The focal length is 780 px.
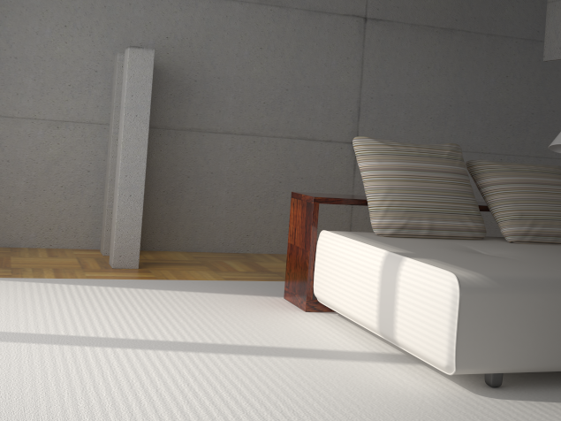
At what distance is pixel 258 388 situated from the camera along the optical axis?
3.36 meters

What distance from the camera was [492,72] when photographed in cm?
799

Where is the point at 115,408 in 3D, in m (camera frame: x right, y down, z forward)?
(-0.62, 0.73, 2.99)

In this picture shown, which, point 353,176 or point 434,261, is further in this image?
point 353,176

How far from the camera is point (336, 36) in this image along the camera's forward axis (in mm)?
7370

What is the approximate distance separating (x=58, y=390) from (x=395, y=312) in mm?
1635

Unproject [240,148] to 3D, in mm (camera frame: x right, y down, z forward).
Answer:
(-366, -575, 7171)

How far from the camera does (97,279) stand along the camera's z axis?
18.0 feet

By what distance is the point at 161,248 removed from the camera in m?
7.02

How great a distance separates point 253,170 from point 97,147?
1.44 m

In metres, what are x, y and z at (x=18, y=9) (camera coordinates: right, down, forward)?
(-2.20, -1.68, 6.39)

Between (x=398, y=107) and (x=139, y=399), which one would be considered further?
(x=398, y=107)

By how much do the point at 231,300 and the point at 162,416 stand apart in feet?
7.15

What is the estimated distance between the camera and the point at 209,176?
7101 millimetres

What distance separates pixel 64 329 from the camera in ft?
13.4

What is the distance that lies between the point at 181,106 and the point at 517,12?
3702 mm

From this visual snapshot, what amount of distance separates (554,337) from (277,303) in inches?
77.4

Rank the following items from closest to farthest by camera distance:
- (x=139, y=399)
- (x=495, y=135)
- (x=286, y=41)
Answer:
(x=139, y=399)
(x=286, y=41)
(x=495, y=135)

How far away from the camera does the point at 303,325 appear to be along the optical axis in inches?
180

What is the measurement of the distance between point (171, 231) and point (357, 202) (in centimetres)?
254

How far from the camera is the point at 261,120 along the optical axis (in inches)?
284

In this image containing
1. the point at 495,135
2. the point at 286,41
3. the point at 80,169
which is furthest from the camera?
the point at 495,135

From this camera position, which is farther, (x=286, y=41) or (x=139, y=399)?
(x=286, y=41)
